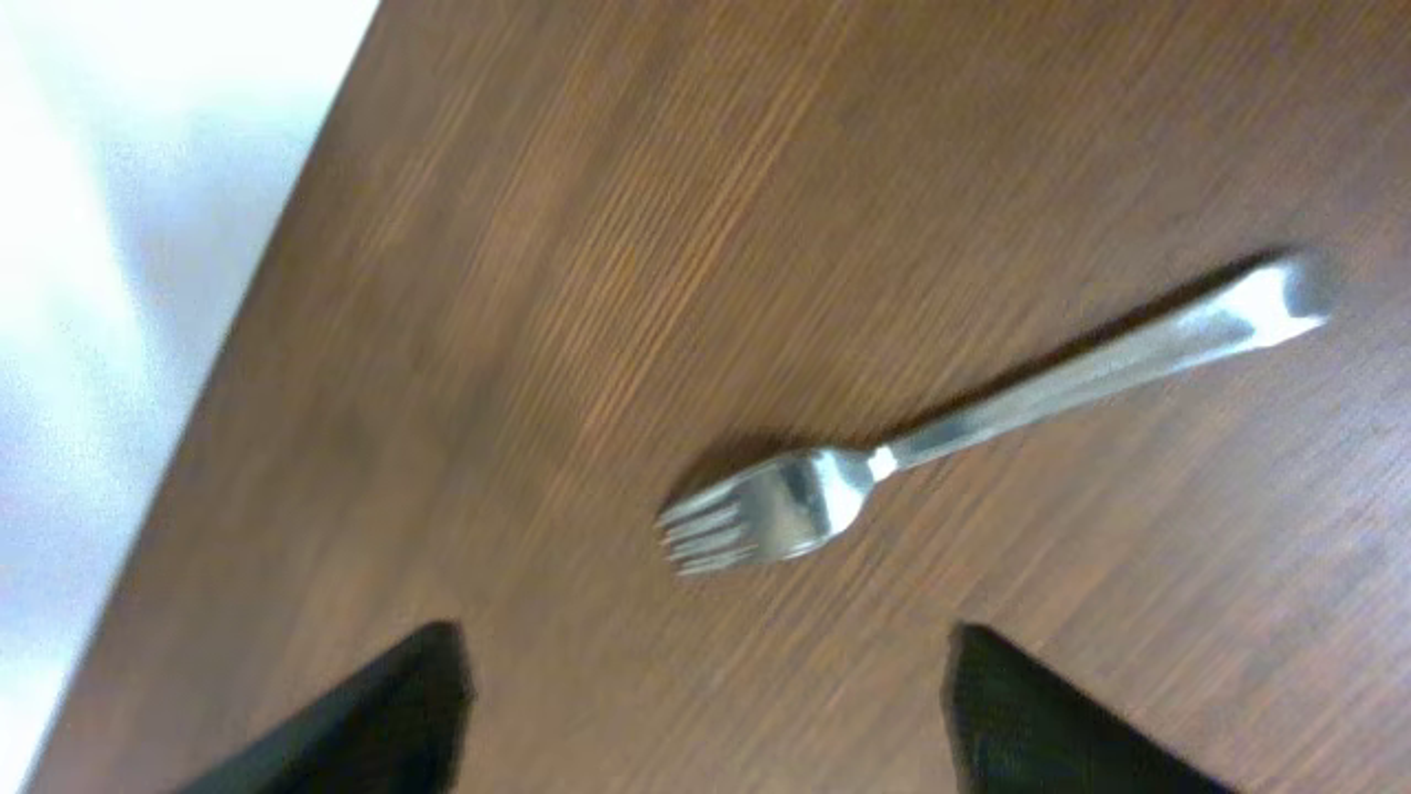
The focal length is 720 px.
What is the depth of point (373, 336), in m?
0.248
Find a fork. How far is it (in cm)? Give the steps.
Location: (968, 431)
Opposite edges: (671, 556), (1317, 278)
Apparent span = sqrt((1317 - 671)^2 + (556 - 278)^2) = 703 px
Physical span ≈ 18.6 cm
Distance from the camera = focal length * physical span / apparent span = 720 * 18.6 / 703 = 19.0 cm
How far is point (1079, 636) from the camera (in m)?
0.195
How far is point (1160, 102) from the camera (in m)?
0.180
